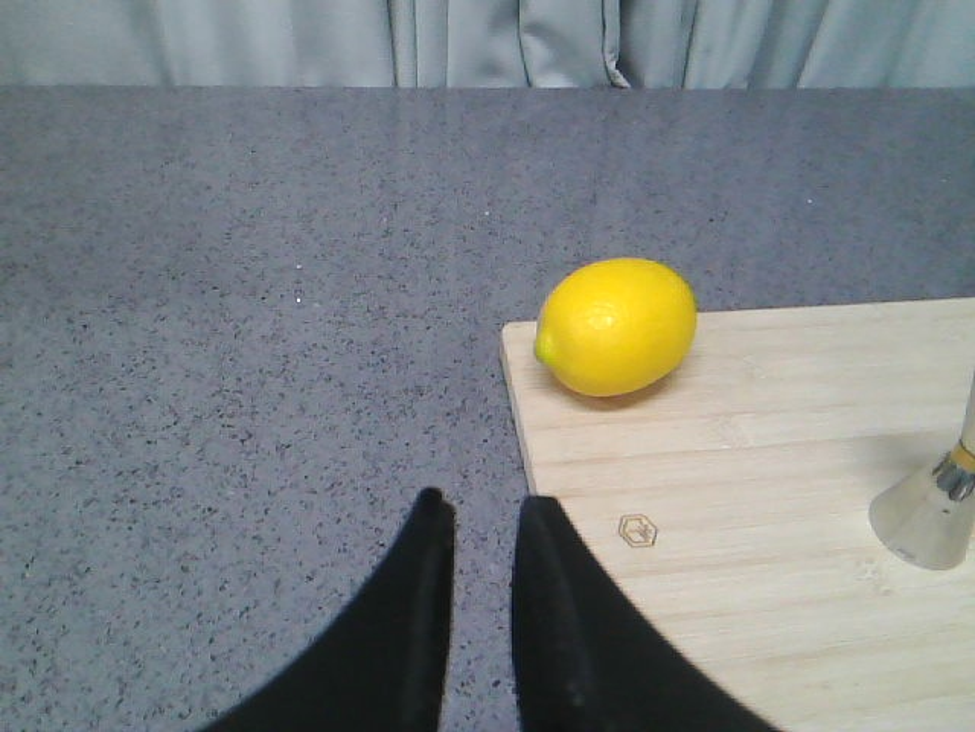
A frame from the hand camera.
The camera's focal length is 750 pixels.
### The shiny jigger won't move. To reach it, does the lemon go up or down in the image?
down

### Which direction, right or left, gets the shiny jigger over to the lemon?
left

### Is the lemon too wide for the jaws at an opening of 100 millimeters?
no

